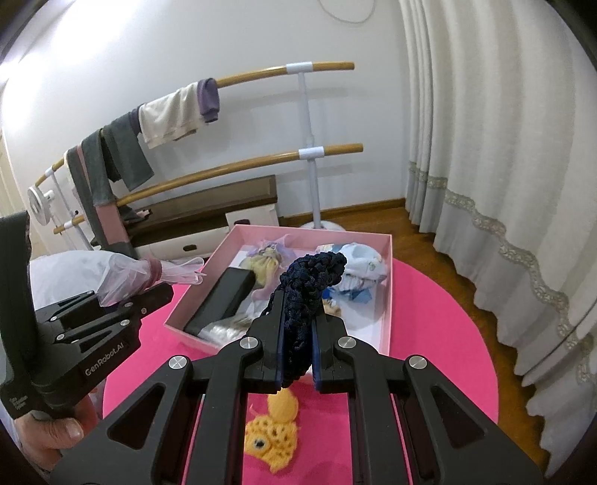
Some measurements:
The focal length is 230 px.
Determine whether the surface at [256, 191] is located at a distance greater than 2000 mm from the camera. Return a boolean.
false
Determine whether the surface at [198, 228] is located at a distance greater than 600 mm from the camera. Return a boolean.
true
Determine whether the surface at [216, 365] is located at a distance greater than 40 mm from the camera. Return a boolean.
true
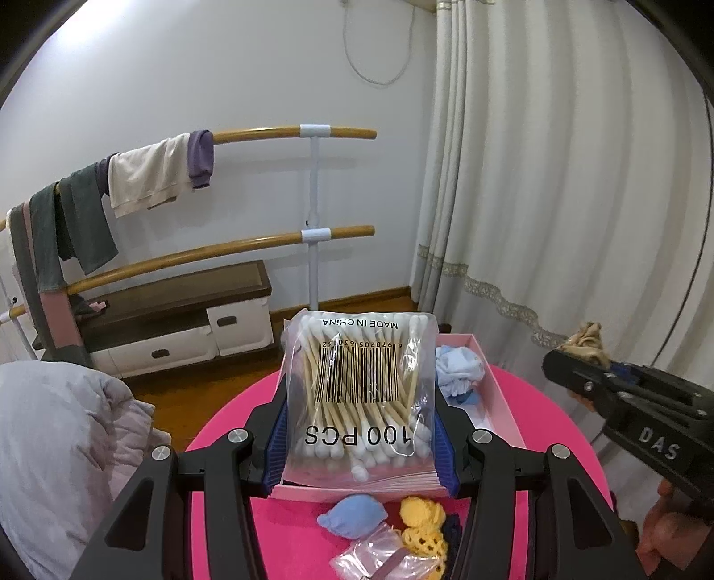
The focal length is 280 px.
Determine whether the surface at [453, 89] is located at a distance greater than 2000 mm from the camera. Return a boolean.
false
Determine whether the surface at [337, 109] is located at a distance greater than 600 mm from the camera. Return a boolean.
true
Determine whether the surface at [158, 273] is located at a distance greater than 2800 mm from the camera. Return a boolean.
false
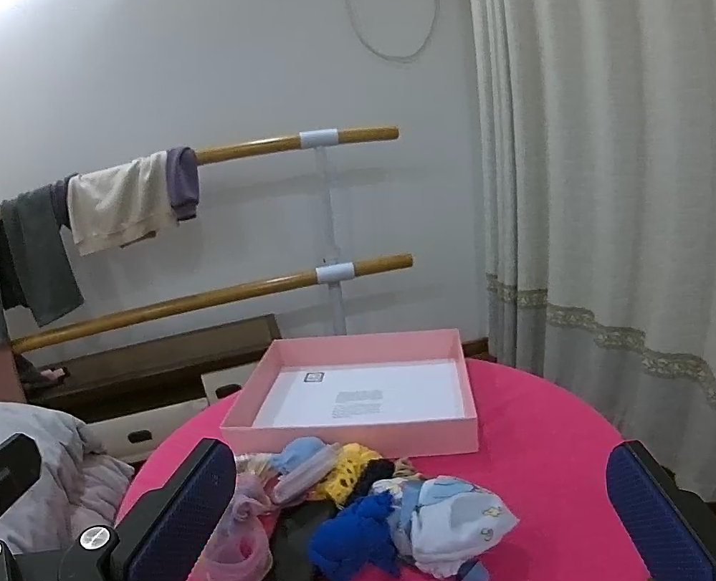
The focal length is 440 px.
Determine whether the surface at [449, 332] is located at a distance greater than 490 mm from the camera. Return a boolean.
true
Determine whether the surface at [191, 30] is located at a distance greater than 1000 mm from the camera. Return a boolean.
true
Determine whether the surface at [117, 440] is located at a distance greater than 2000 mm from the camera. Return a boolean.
false
